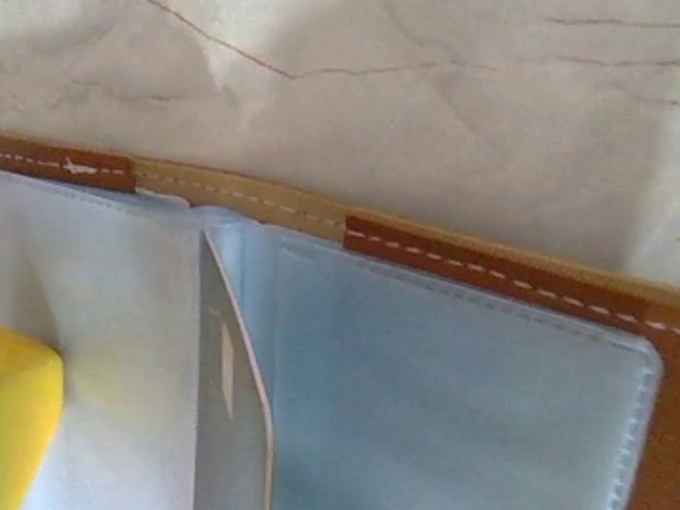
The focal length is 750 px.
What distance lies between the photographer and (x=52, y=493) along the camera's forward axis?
15.3 centimetres

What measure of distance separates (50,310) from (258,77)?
59mm

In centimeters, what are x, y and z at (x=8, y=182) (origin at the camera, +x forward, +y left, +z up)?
(13.2, 6.0, 1.3)

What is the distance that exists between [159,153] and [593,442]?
0.267ft

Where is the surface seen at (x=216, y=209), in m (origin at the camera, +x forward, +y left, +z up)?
(0.121, 0.020, 0.007)

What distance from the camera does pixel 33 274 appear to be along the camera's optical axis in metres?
0.135

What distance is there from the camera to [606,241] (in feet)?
0.336

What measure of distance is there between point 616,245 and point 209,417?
6.8 cm

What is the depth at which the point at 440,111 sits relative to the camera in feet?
0.350

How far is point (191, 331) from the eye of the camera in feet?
0.402

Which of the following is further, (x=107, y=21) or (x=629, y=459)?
(x=107, y=21)

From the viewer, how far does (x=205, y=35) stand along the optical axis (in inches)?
4.65

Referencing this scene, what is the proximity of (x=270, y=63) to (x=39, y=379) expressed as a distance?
0.066 metres

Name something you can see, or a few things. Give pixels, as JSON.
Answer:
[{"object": "thin card", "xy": [262, 465]}]

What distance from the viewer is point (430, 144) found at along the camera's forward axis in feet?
0.356

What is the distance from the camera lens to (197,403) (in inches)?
4.95

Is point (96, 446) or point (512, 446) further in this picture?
point (96, 446)
